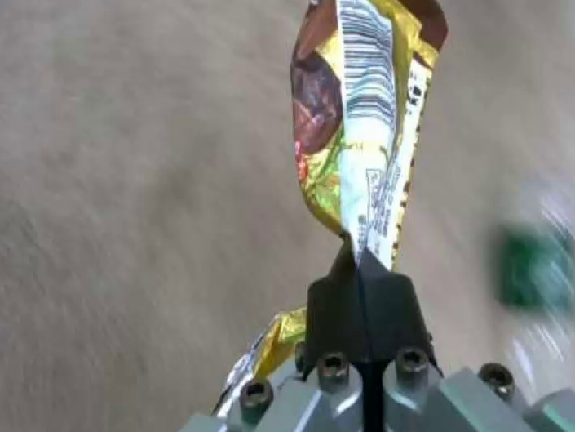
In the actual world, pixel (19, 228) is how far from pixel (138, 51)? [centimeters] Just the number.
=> 9.9
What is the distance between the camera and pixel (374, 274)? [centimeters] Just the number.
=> 13.6
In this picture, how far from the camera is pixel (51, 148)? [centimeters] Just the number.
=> 22.8
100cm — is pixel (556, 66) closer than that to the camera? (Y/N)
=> Y
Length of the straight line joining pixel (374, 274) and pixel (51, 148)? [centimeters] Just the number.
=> 18.6
